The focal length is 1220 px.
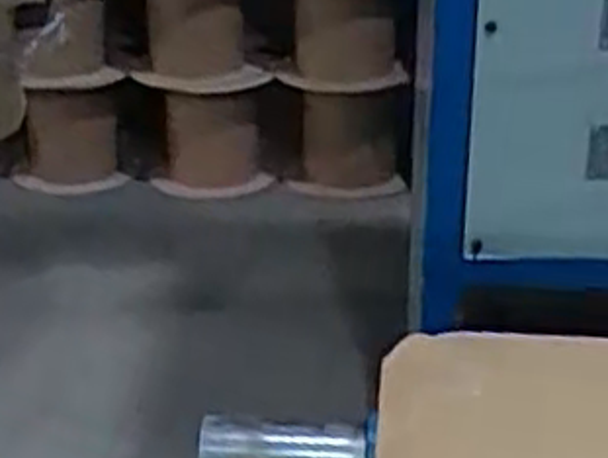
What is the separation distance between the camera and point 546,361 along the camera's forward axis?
1002 millimetres

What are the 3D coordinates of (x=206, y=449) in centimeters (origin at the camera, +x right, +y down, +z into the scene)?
(-13.3, 30.1, 165.7)

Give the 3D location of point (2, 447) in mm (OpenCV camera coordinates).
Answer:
(-524, 380, 2088)

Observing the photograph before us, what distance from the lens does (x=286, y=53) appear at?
2897 millimetres

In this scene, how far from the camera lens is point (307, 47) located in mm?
2839

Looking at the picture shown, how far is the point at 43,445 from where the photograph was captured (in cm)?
209.9

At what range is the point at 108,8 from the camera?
2882 mm

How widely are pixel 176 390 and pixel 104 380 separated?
14.0 cm

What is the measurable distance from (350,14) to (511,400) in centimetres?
182.6

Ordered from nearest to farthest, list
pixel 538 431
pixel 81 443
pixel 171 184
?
pixel 538 431, pixel 81 443, pixel 171 184

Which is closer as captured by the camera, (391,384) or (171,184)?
(391,384)

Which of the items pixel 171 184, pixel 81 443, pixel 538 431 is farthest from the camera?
pixel 171 184

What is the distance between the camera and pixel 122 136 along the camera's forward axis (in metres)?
2.88

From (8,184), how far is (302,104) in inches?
28.73

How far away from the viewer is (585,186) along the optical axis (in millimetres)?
1731

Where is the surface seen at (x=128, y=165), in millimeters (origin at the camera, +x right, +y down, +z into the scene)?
(-422, -153, 2914)

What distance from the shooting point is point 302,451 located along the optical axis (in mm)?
1657

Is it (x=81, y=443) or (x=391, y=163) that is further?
(x=391, y=163)

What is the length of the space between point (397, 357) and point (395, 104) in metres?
1.84

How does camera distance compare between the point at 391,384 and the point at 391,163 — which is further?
the point at 391,163

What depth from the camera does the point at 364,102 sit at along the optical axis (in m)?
2.84

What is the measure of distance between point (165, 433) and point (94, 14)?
119.8cm

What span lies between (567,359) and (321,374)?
116.7 cm
